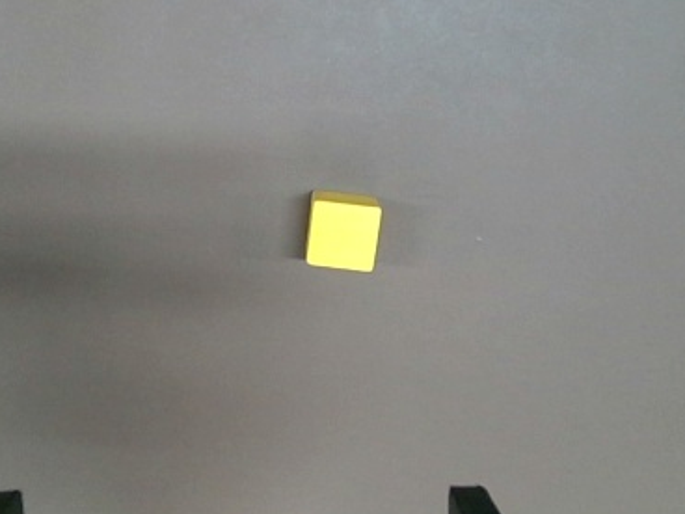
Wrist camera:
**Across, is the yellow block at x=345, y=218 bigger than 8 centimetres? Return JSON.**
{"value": false}

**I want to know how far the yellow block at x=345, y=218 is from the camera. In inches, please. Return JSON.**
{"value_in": 20.5}

